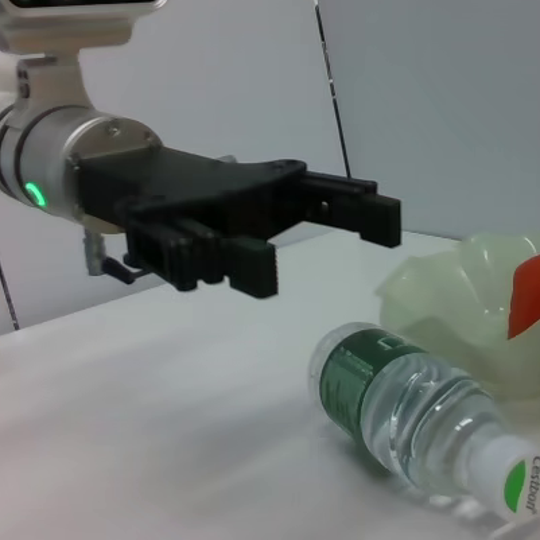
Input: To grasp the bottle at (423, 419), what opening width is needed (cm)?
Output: roughly 6.1 cm
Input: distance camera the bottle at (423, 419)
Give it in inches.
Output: About 14.6 in.
